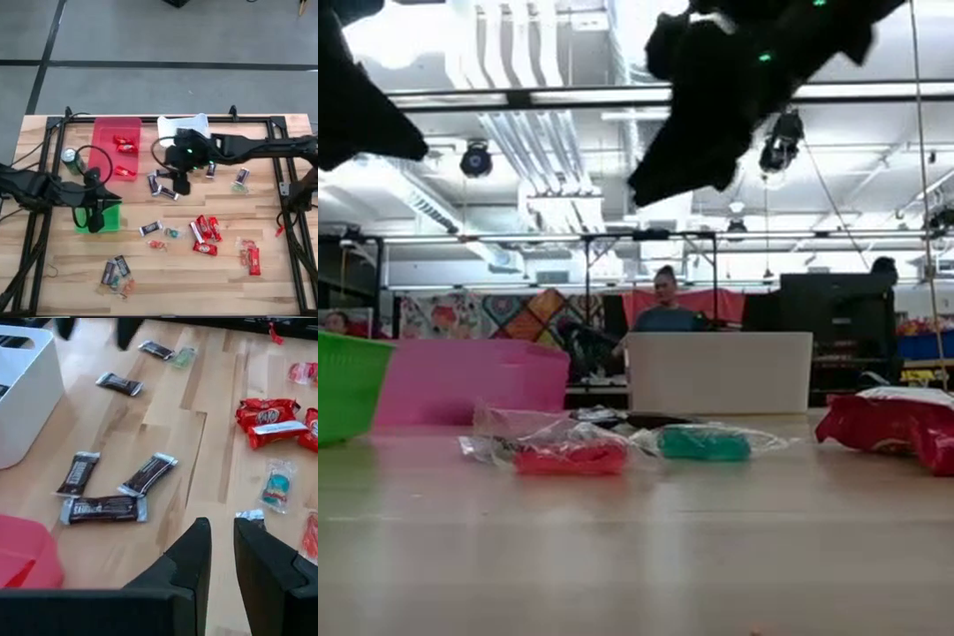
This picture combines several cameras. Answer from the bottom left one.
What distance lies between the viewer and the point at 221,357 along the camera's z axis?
0.513 metres

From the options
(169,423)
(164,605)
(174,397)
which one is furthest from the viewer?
(174,397)

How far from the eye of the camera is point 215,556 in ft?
0.918

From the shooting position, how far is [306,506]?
12.09 inches

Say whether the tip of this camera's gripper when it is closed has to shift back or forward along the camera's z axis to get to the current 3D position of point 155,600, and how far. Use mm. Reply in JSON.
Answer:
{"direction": "back", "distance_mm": 72}

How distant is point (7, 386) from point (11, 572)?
285mm

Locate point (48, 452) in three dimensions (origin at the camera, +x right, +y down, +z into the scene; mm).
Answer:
(-138, -30, 381)

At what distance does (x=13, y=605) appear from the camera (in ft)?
0.123

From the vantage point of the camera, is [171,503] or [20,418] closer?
[171,503]

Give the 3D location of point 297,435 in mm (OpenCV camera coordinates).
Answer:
(184, -56, 360)

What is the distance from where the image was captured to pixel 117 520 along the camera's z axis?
308 mm

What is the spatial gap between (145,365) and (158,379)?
4.9 centimetres

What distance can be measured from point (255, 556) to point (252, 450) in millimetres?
310

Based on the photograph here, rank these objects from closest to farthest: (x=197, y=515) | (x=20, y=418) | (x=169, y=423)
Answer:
(x=197, y=515)
(x=20, y=418)
(x=169, y=423)

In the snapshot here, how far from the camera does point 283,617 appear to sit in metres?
0.058

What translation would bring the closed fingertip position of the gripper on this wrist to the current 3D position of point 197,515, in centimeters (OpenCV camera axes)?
(1.8, 2.2, 20.3)

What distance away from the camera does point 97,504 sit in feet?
1.027

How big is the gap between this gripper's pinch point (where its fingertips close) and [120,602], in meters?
0.077

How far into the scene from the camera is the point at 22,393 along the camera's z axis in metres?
0.350

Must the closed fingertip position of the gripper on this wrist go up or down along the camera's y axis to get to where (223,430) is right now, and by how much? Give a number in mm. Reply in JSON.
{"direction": "up", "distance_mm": 85}

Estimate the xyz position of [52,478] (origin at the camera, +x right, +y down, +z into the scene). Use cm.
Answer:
(-12.3, 0.2, 35.4)

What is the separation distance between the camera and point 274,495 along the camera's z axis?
12.53 inches

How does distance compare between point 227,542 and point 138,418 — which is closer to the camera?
point 227,542

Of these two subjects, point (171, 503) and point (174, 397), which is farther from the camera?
point (174, 397)

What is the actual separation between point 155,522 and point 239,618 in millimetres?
125

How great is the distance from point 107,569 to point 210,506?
125 millimetres

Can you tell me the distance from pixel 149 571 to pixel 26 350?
0.465m
